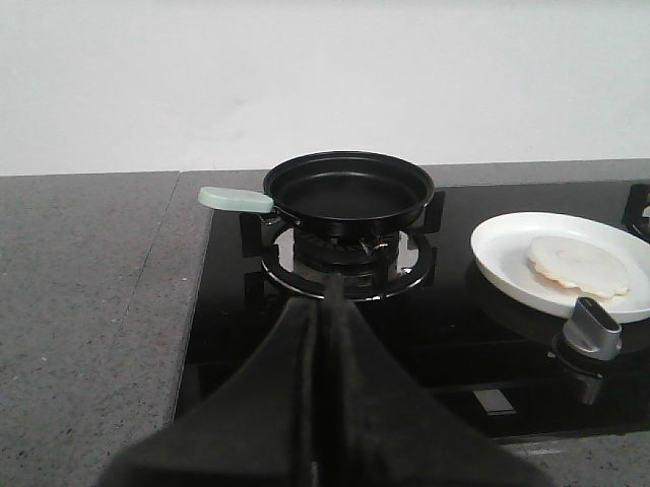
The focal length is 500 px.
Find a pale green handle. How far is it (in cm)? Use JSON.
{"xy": [219, 198], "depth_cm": 38.6}
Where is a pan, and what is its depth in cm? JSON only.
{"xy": [341, 195], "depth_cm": 53.3}
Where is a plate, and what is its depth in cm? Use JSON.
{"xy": [502, 238], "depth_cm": 54.1}
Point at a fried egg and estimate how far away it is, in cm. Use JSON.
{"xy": [572, 263], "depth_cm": 47.6}
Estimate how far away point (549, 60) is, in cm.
73.5
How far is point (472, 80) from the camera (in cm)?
73.6
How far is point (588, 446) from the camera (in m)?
0.326
